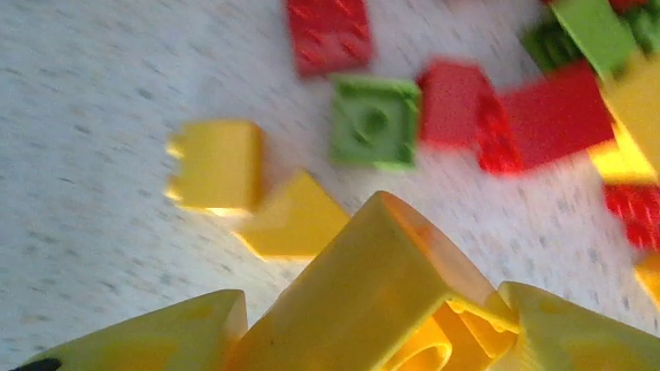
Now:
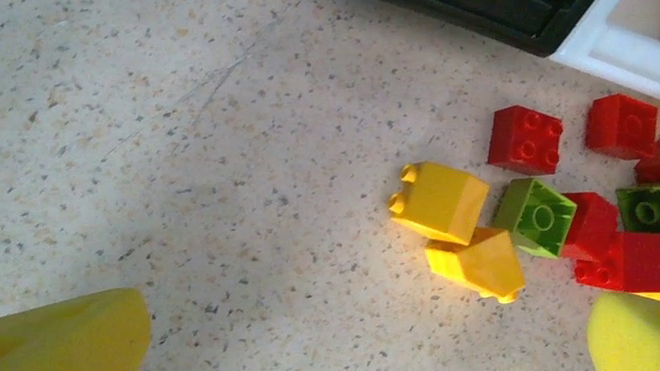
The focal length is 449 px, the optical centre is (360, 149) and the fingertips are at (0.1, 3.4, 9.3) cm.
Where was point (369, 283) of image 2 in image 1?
[191, 289]
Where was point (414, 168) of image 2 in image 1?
[175, 139]
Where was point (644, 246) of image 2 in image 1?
[544, 99]
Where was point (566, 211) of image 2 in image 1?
[407, 100]
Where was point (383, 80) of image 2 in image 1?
[115, 44]
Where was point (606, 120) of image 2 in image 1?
out of view
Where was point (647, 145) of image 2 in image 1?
out of view
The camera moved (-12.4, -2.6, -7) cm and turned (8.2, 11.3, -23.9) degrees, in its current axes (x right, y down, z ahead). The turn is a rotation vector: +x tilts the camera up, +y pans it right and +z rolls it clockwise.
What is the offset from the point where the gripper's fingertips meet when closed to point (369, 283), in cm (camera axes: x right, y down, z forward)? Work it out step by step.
In image 1: (191, 289)
Lens distortion: small
With the camera's turn undone = (191, 289) rotated by (-8.2, -11.3, 23.9) degrees = (5, 266)
Parallax in x = 5 - 369 = -364 px
Pixels from centre = 5 - 360 = -355 px
Depth = (focal length · move right - pixels from centre · move ahead) / parallax = (449 · (-12.4) - (-355) · (-7)) / (-364) = (-5567.6 - 2485) / (-364) = -8052.6 / (-364) = 22.1 cm
Right of the camera = (x - centre x) · depth / focal length = (369 - 360) · 22.1 / 449 = 0.4 cm
Down from the camera = (y - centre y) · depth / focal length = (283 - 149) · 22.1 / 449 = 6.6 cm
Offset = (right, down, depth) - fingertips = (0.4, 6.6, 22.1) - (0.1, 3.4, 9.3) = (0.3, 3.2, 12.8) cm
Would the fingertips close on that exact spot? no
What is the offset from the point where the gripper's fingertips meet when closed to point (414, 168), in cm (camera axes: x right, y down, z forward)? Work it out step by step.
In image 1: (175, 139)
Lens distortion: small
With the camera's turn undone = (175, 139) rotated by (-8.2, -11.3, 23.9) degrees = (74, 103)
Parallax in x = 74 - 414 = -340 px
Pixels from centre = 74 - 360 = -286 px
Depth = (focal length · move right - pixels from centre · move ahead) / parallax = (449 · (-12.4) - (-286) · (-7)) / (-340) = (-5567.6 - 2002) / (-340) = -7569.6 / (-340) = 22.3 cm
Right of the camera = (x - centre x) · depth / focal length = (414 - 360) · 22.3 / 449 = 2.7 cm
Down from the camera = (y - centre y) · depth / focal length = (168 - 149) · 22.3 / 449 = 0.9 cm
Offset = (right, down, depth) - fingertips = (2.7, 0.9, 22.3) - (0.1, 3.4, 9.3) = (2.6, -2.5, 13.0) cm
Would the fingertips close on that exact spot? no
